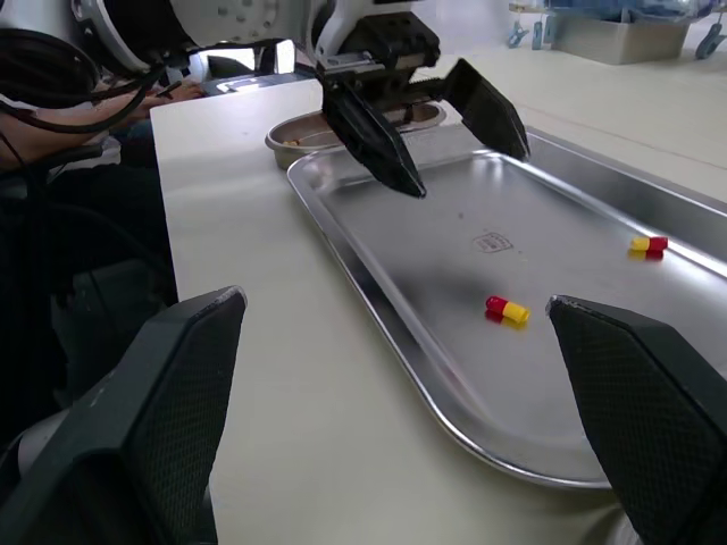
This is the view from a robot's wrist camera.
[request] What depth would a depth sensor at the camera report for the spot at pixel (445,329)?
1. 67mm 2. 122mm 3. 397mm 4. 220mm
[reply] 4
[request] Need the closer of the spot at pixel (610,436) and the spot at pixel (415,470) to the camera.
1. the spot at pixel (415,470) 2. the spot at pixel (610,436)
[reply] 2
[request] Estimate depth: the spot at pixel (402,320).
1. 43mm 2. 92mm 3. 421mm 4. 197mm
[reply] 4
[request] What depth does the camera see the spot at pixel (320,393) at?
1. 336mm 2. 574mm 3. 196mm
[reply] 3
